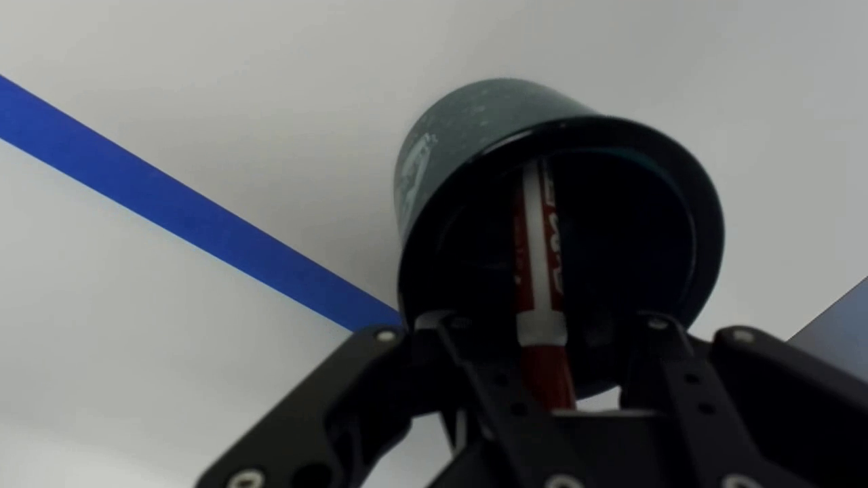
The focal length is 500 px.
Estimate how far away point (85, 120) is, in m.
0.198
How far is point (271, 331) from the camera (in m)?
0.257
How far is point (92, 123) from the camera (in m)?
0.199
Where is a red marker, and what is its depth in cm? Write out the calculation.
Location: (541, 258)
Edge pixels: (519, 288), (561, 284)
Size in the image = √((561 − 519)² + (288 − 284)²) = 42 px
Actual size ≈ 1.4 cm
Distance from the camera = focal length × actual size ÷ size in the image = 500 × 1.4 ÷ 42 = 16.7 cm
